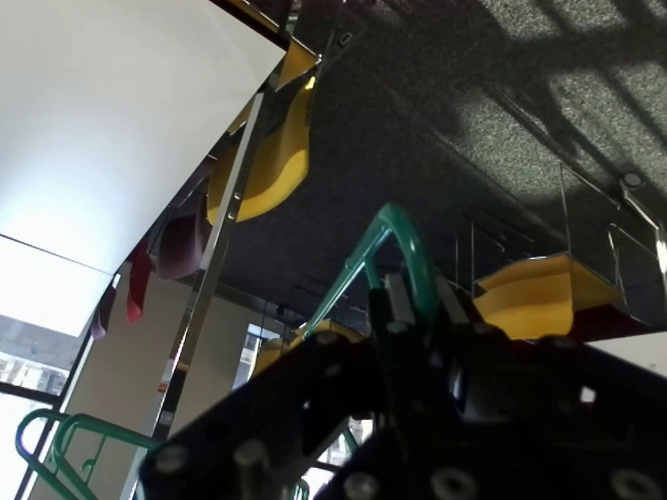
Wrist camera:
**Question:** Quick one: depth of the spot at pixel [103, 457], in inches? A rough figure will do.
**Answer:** 128 in or so.

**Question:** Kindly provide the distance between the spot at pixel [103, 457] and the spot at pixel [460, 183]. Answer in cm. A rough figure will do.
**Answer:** Just about 297 cm.

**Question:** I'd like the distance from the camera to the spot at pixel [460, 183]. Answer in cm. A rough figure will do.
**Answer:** Maybe 222 cm.

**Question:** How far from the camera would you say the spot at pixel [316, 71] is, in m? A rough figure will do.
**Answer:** Maybe 1.19 m.

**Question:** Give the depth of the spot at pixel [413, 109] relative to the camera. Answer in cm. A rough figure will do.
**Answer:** Around 187 cm.

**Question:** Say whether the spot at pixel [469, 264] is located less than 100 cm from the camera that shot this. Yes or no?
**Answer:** No

